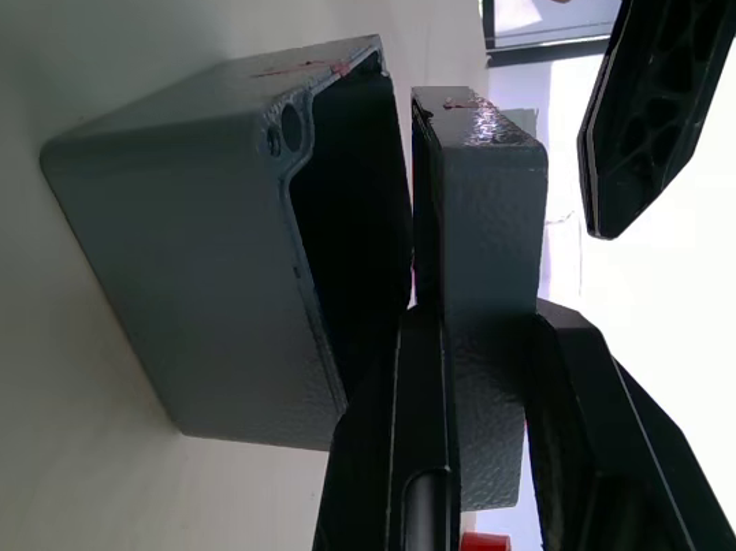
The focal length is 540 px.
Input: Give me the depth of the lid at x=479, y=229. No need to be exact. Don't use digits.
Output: eight centimetres
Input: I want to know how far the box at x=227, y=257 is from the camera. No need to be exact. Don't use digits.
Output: nine centimetres
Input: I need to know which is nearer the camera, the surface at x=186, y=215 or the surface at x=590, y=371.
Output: the surface at x=590, y=371
